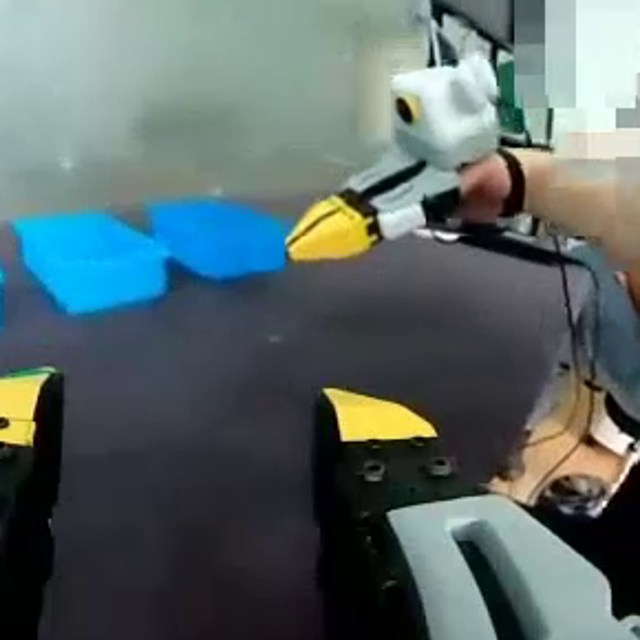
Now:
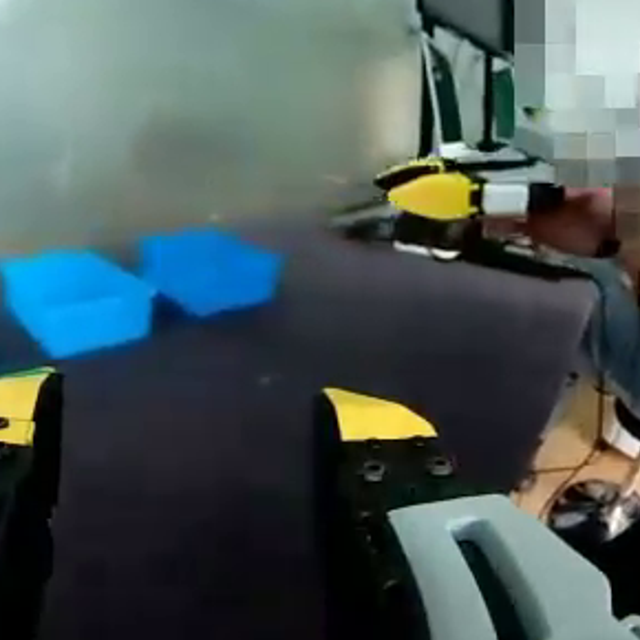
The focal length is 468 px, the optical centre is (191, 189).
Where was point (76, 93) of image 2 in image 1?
[89, 64]
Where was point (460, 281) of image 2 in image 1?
[460, 262]
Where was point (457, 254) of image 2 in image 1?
[458, 237]
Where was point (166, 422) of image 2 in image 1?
[181, 380]
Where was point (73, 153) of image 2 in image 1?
[85, 122]
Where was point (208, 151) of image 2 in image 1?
[216, 125]
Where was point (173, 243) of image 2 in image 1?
[183, 213]
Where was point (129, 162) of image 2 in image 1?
[139, 133]
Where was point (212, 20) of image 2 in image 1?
out of view
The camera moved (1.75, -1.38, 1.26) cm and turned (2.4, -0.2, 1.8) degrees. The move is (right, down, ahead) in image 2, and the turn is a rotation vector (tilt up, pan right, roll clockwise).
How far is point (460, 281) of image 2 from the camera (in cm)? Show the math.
Match in image 1: (460, 262)
Lens distortion: too large to triangulate
Depth ≈ 60.9 cm
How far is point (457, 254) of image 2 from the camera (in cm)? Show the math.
Match in image 1: (458, 237)
Lens distortion: too large to triangulate
Depth ≈ 71.0 cm
